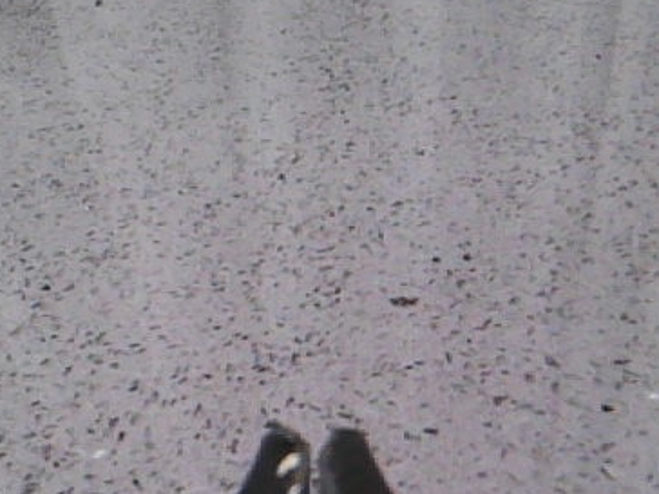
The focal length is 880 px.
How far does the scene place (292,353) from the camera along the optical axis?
7.55 inches

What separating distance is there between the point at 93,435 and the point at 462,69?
18.1 centimetres

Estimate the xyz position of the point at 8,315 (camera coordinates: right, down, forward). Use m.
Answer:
(-0.074, 0.016, 0.205)

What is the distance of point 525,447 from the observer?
170mm

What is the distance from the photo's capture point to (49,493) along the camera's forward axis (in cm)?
16.4

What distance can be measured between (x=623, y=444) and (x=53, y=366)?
11.8 centimetres

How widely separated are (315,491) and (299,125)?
0.168 metres

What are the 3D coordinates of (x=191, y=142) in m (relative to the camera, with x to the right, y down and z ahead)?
(-0.042, -0.032, 0.266)

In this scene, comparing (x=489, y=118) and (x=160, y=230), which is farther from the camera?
(x=489, y=118)

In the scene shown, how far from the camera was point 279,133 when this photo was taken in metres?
0.269

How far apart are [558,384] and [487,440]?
0.022 metres

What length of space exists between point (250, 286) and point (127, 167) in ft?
0.225

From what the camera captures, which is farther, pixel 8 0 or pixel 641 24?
pixel 8 0

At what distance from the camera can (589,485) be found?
16.3 centimetres

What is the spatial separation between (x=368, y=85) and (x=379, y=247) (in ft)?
0.288

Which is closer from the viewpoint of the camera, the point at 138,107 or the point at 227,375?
the point at 227,375

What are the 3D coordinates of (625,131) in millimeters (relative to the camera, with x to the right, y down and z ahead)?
(87, -34, 262)

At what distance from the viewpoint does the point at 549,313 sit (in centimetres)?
20.0

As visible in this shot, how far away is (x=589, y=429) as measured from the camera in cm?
17.3

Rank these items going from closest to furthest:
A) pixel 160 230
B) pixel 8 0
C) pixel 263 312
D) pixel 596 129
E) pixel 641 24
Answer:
pixel 263 312
pixel 160 230
pixel 596 129
pixel 641 24
pixel 8 0

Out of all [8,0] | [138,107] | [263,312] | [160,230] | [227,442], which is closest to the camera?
[227,442]

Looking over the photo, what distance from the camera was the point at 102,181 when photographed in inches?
9.83

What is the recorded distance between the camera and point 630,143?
0.257m
